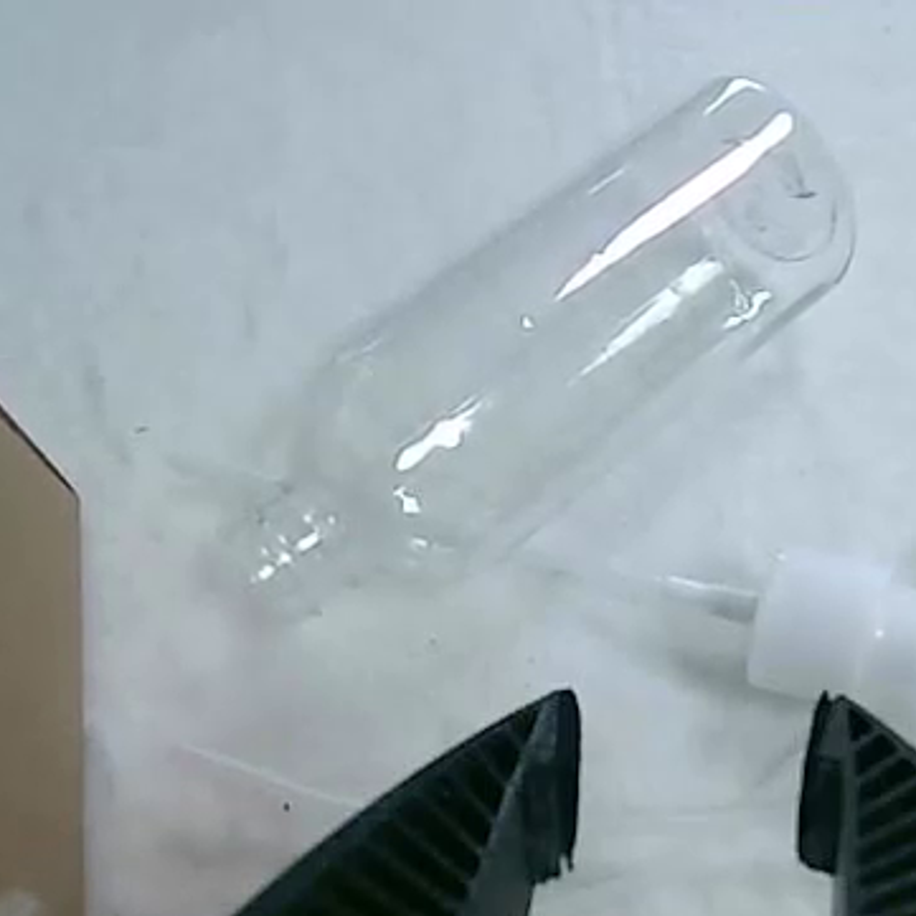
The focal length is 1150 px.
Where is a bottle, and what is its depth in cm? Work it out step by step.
Position in the image: (493, 392)
Endpoints: (247, 580), (824, 148)
Apparent size = √((824 - 247)² + (580 - 148)²) = 721 px
Actual size ≈ 14.1 cm
Distance = focal length · actual size / apparent size = 1150 · 14.1 / 721 = 22.5 cm
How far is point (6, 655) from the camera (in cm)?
16.5
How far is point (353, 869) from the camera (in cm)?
10.6
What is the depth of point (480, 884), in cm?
10.9
